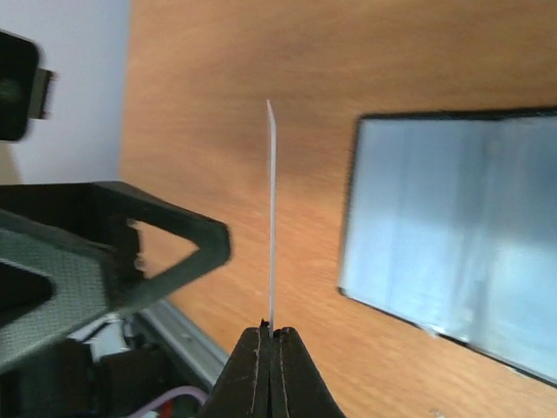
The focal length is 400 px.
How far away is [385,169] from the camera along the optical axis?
204 mm

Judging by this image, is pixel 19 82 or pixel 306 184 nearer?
pixel 19 82

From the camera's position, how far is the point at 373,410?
8.77 inches

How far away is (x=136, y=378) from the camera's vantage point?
15.38 inches

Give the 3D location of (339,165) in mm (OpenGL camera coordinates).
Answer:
(37, 26, -244)

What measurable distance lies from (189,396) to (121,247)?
0.245 meters

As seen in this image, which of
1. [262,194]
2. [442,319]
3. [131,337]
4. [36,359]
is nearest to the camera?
[442,319]

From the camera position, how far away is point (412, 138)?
19.4 centimetres

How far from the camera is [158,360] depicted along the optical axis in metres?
0.415

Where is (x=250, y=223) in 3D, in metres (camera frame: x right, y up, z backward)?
(-0.022, -0.012, -0.319)

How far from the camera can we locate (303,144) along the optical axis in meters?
0.269

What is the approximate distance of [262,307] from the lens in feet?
1.000

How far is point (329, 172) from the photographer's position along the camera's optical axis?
0.251 m

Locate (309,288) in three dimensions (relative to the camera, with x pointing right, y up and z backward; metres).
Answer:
(0.020, -0.052, -0.264)

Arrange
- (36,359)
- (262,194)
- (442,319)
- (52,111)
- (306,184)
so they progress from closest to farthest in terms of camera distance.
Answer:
(442,319), (306,184), (262,194), (36,359), (52,111)

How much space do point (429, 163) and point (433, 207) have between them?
0.020 metres

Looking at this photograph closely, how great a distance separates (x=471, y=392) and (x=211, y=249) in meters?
0.132

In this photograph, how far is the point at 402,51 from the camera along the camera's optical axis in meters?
0.209

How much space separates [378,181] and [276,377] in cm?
15.3

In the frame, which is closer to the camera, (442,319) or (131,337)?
(442,319)

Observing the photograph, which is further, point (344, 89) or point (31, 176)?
point (31, 176)

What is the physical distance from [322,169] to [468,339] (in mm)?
127

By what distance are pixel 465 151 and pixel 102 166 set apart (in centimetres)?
60.0
